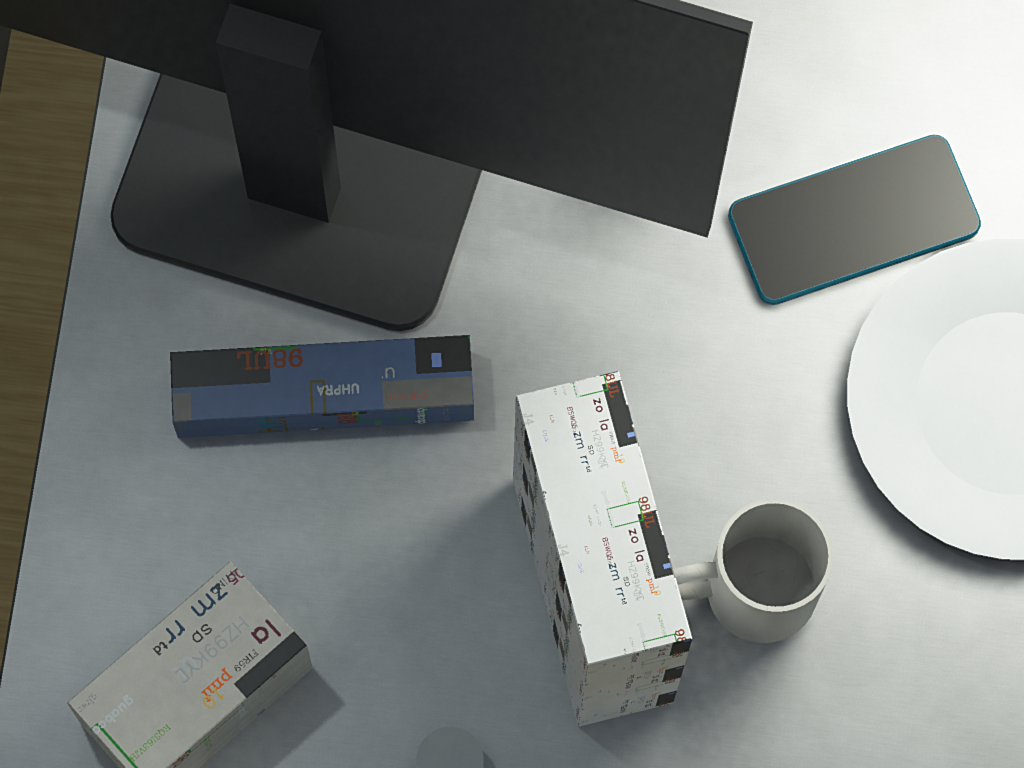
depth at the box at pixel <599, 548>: 1.9 m
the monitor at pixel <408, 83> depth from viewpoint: 1.9 m
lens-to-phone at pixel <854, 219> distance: 2.2 m
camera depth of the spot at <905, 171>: 2.2 m
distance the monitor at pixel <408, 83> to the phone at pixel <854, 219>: 0.4 m
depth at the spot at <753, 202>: 2.2 m
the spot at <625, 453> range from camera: 1.9 m
